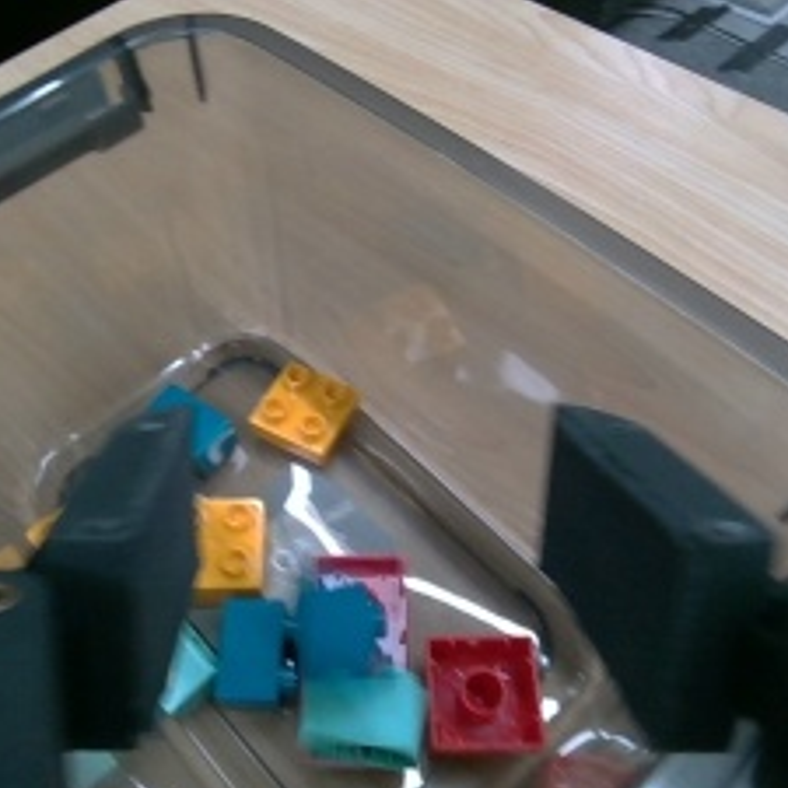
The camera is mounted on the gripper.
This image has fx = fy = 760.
Prompt: For this image, determine the depth of the red brick at pixel (481, 691).
(a) 14.5 inches
(b) 9.0 inches
Response: b

Prompt: The red brick at pixel (481, 691) less wide than 3 inches?
(a) Yes
(b) No
Response: a

Prompt: What's the as-the-crow-flies distance from the red brick at pixel (481, 691) to the orange brick at pixel (306, 411)?
(a) 2.2 inches
(b) 4.5 inches
Response: b

Prompt: Edge to edge, how wide is the orange brick at pixel (306, 411)?
(a) 4.5 inches
(b) 2.5 inches
(c) 1.4 inches
(d) 0.7 inches
Response: c

